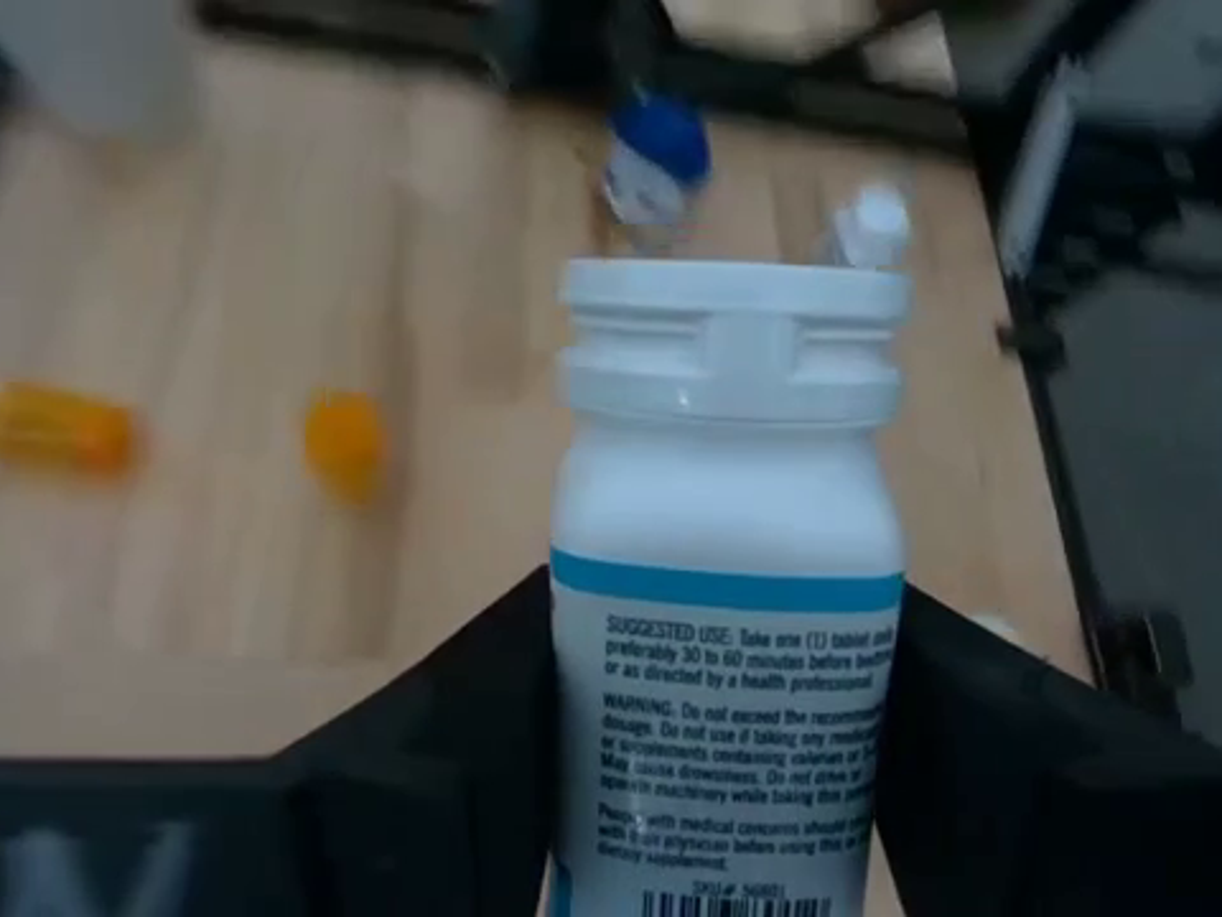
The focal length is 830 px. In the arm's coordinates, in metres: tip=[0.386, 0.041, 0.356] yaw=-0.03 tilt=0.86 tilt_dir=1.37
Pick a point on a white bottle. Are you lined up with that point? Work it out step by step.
White bottle: pixel (724, 518)
Going straight down, the gripper lands at: (712, 609)
Error right in the picture ≈ -0.010 m
Error up in the picture ≈ -0.004 m
Picture right, in the arm's axes = (cos(yaw), sin(yaw)) = (cos(-0.03), sin(-0.03)) = (1.000, -0.030)
Picture up, in the arm's axes = (-sin(yaw), cos(yaw)) = (0.030, 1.000)
Move = error right × picture right + error up × picture up = -0.010 × (1.000, -0.030) + (-0.004) × (0.030, 1.000) = (-0.010, -0.004) m
New position = tip + move = (0.386, 0.041) + (-0.010, -0.004) = (0.376, 0.037) m
Length of the move = √((-0.010)² + (-0.004)²) = 0.011 m
Lined up (within 0.02 m)? 0.011 < 0.02, so yes
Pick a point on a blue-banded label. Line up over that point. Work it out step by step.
Blue-banded label: pixel (724, 666)
Going straight down, the gripper lands at: (712, 609)
Error right in the picture ≈ -0.008 m
Error up in the picture ≈ -0.016 m
Picture right, in the arm's axes = (cos(yaw), sin(yaw)) = (cos(-0.03), sin(-0.03)) = (1.000, -0.030)
Picture up, in the arm's axes = (-sin(yaw), cos(yaw)) = (0.030, 1.000)
Move = error right × picture right + error up × picture up = -0.008 × (1.000, -0.030) + (-0.016) × (0.030, 1.000) = (-0.008, -0.016) m
New position = tip + move = (0.386, 0.041) + (-0.008, -0.016) = (0.378, 0.025) m
Length of the move = √((-0.008)² + (-0.016)²) = 0.018 m
Already lined up (within 0.02 m)? 0.018 < 0.02, so yes
